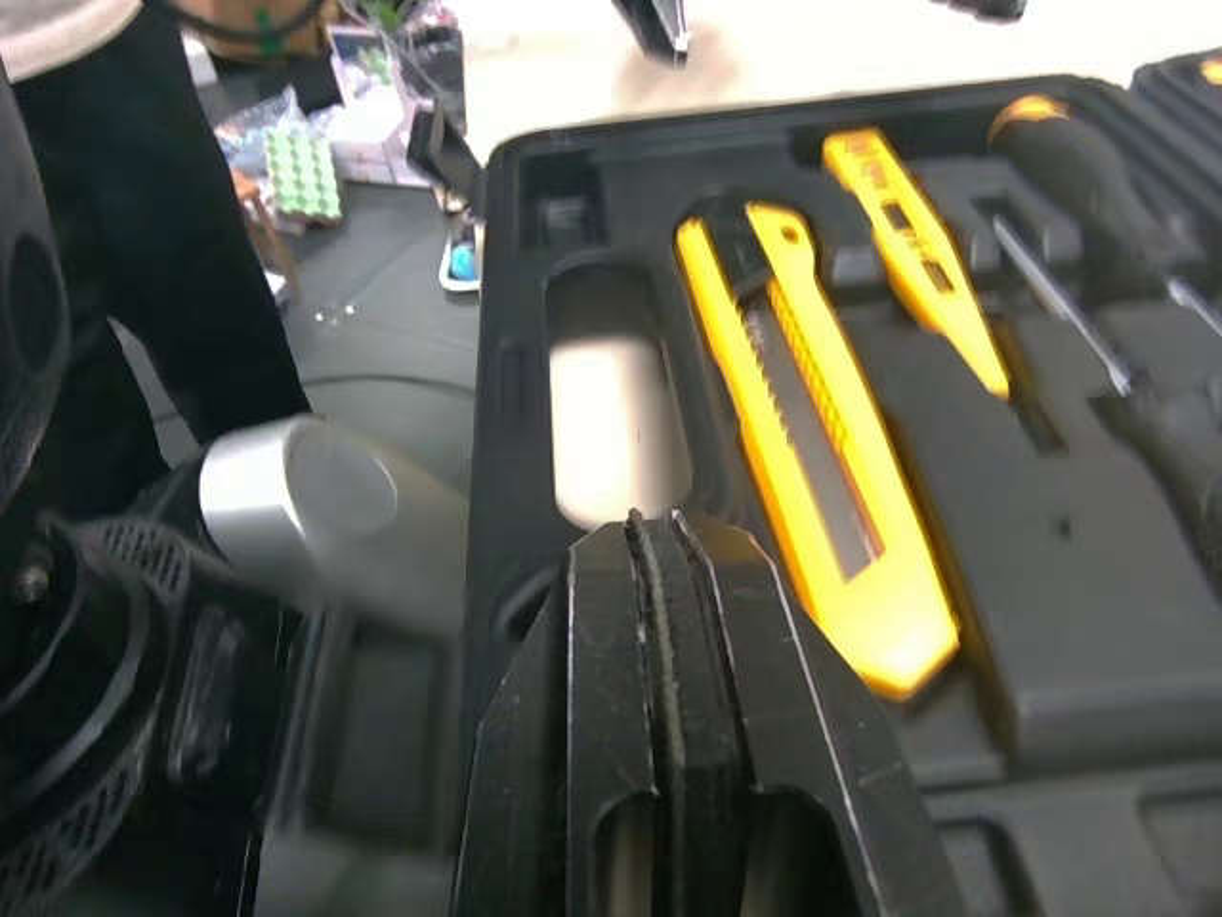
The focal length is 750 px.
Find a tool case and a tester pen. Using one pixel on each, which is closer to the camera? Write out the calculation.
Tool case: at (1110, 633), depth ~ 11.4 cm
Tester pen: at (921, 239), depth ~ 18.4 cm
Depths: 11.4 < 18.4
Closer to the camera: tool case
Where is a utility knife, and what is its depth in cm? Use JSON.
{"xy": [810, 432], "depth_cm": 14.8}
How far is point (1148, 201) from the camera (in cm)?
18.8
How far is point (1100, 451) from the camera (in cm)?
13.8
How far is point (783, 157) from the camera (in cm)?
22.0
